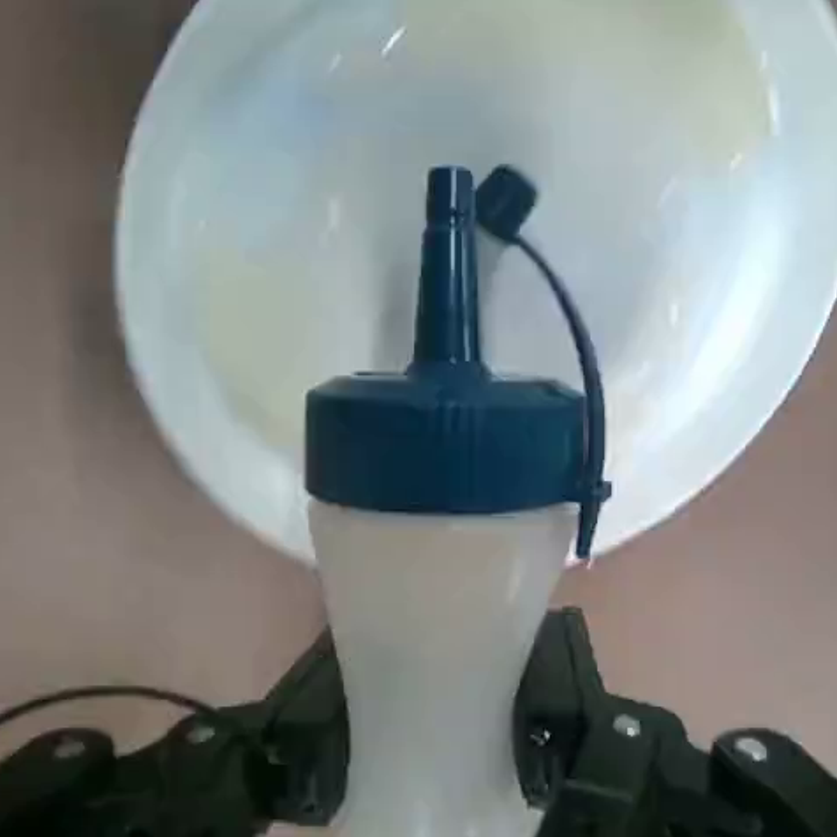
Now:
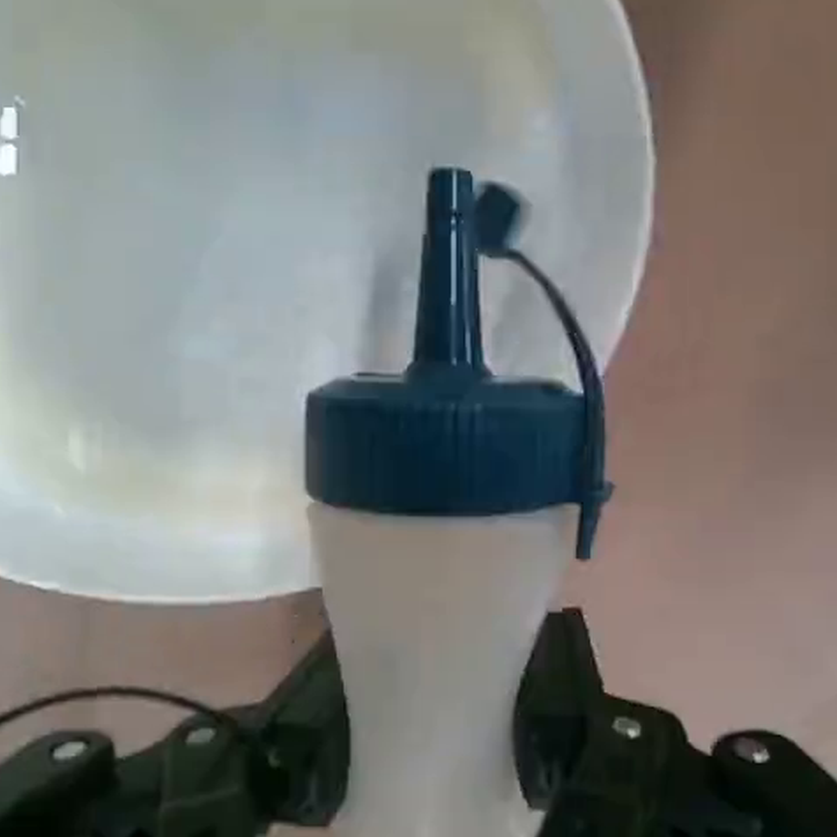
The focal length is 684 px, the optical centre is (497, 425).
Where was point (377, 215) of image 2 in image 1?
[606, 247]
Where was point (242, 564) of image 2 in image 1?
hidden
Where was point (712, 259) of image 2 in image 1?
out of view
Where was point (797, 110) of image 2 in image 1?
out of view
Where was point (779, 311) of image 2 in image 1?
out of view
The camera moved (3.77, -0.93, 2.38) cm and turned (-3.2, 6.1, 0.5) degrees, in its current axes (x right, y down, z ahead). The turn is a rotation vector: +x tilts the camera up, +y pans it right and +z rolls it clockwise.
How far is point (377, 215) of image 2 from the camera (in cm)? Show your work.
In image 1: (606, 247)
Lens distortion: small
Corrected for the turn = (606, 247) rotated by (3.2, -6.1, -0.5) degrees = (532, 207)
Disparity in x = 532 - 377 = 155 px
Pixels from centre = 532 - 497 = 35 px
Depth = (focal length · move right - pixels from centre · move ahead) / disparity = (684 · 3.77 - 35 · 2.38) / 155 = (2578.68 - 83.3) / 155 = 2495.38 / 155 = 16.1 cm
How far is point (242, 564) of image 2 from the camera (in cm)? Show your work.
In image 1: hidden, so can't triangulate
Depth ≈ 18.7 cm
